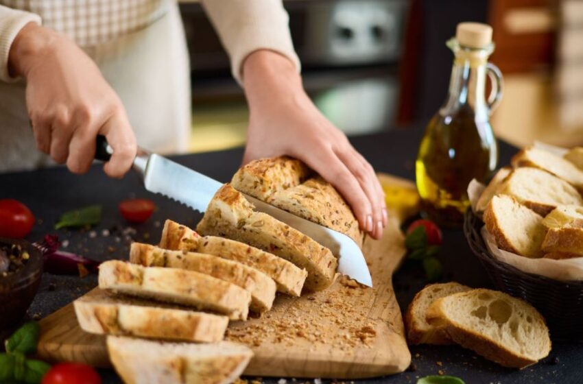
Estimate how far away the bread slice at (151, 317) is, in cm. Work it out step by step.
Edges: (75, 312), (225, 333)
Physical size ≈ 10.7 cm
Apparent size = sqrt((225 - 75)^2 + (333 - 312)^2) = 151 px
Focal length ≈ 840 px
Distance from the camera = focal length * physical size / apparent size = 840 * 10.7 / 151 = 59.5 cm
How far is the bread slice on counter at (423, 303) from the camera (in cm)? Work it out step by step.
Edges: (409, 343), (471, 288)
Physical size ≈ 6.6 cm
Apparent size = sqrt((471 - 409)^2 + (343 - 288)^2) = 83 px
Distance from the camera = focal length * physical size / apparent size = 840 * 6.6 / 83 = 66.8 cm
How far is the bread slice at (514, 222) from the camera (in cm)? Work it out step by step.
Edges: (513, 198), (513, 253)
Physical size ≈ 4.6 cm
Apparent size = 253 - 198 = 55 px
Distance from the camera = focal length * physical size / apparent size = 840 * 4.6 / 55 = 70.3 cm
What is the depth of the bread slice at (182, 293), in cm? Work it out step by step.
Edges: (98, 268), (248, 304)
Physical size ≈ 11.2 cm
Apparent size = sqrt((248 - 98)^2 + (304 - 268)^2) = 154 px
Distance from the camera = focal length * physical size / apparent size = 840 * 11.2 / 154 = 61.1 cm
